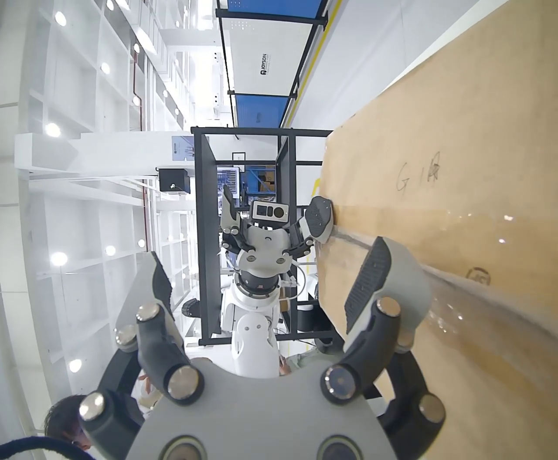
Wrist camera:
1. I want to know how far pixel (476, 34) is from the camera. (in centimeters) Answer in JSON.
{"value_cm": 8.3}
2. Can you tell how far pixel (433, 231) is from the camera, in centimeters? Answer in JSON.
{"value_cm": 11.4}
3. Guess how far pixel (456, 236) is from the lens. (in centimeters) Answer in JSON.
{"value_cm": 10.1}
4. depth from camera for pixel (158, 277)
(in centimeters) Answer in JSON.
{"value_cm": 9.5}
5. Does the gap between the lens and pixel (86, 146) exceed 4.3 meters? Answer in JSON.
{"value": false}
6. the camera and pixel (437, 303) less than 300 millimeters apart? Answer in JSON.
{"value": true}
